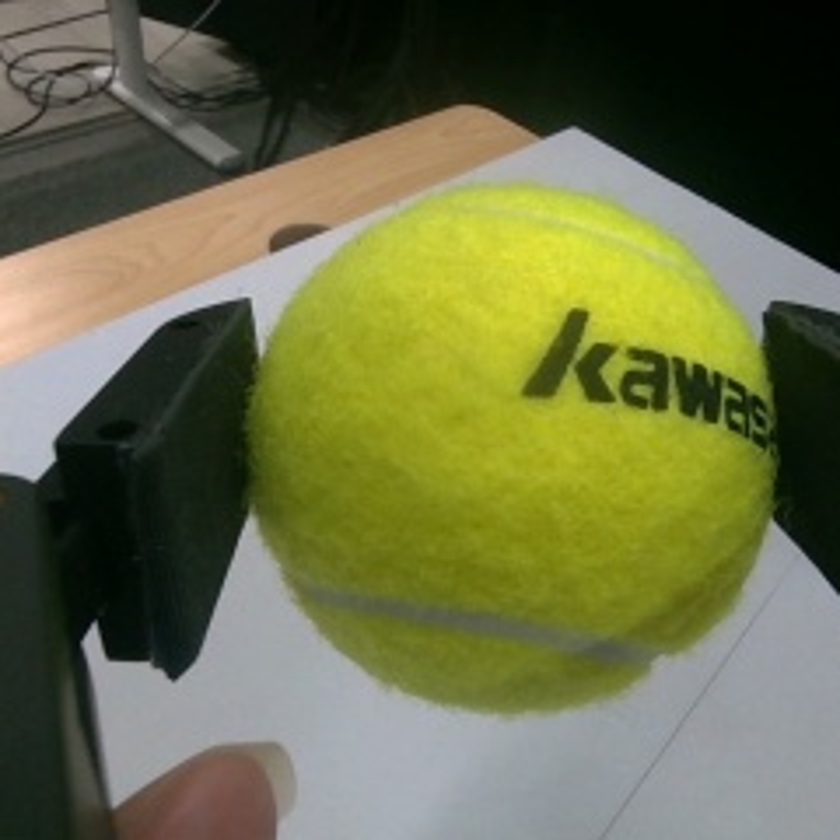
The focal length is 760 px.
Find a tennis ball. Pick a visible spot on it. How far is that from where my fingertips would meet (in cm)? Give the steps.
Where the fingertips would meet: pixel (491, 386), depth: about 10.8 cm
Tennis ball: pixel (512, 446), depth: about 6.4 cm
Forward = object depth - fingertip depth = 6.4 - 10.8 = -4.4 cm
Right of the fingertips: about 0.0 cm
Down from the fingertips: about 0.7 cm
Total distance = sqrt(forward^2 + right^2 + down^2) = sqrt((-4.4)^2 + 0.0^2 + 0.7^2) = 4.5 cm
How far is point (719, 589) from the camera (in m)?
0.076
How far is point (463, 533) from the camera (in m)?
0.064
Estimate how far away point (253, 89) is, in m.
2.034
